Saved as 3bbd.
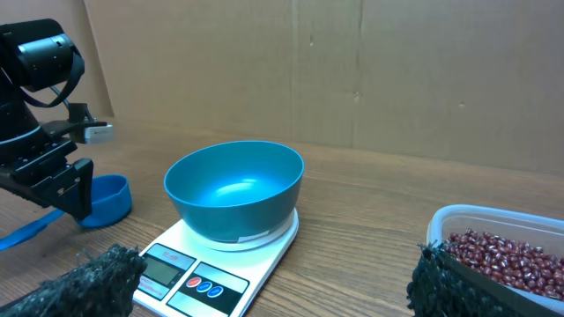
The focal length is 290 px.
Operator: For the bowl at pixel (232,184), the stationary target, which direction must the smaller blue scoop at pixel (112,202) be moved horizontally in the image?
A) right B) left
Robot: A
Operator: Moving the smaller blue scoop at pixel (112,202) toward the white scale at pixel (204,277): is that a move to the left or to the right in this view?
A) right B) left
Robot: A
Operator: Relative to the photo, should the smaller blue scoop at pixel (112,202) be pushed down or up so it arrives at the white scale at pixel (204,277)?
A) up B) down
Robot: B
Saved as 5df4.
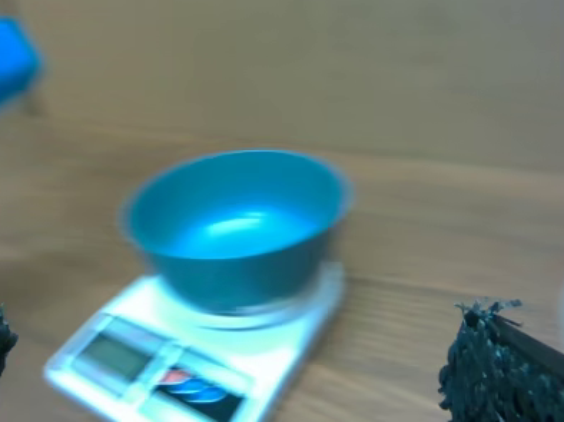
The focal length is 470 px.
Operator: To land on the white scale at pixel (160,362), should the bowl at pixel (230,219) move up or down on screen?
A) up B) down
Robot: B
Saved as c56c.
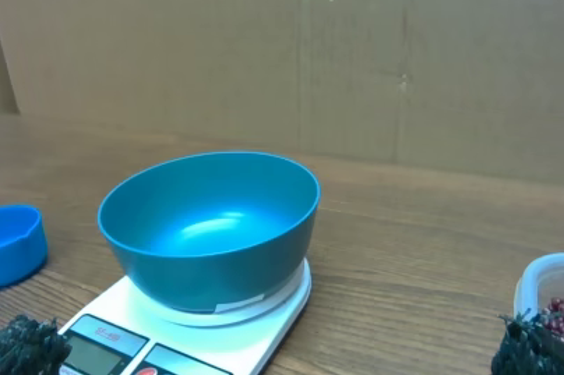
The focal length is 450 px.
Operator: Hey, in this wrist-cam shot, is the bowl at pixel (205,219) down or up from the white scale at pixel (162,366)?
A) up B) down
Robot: A
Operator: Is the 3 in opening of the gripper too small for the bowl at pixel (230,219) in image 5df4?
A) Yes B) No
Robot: A
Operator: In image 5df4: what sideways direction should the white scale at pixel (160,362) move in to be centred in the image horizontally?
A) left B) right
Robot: B
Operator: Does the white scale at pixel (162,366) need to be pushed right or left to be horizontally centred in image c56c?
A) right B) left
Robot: A
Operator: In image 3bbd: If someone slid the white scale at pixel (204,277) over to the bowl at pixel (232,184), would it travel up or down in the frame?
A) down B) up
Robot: B
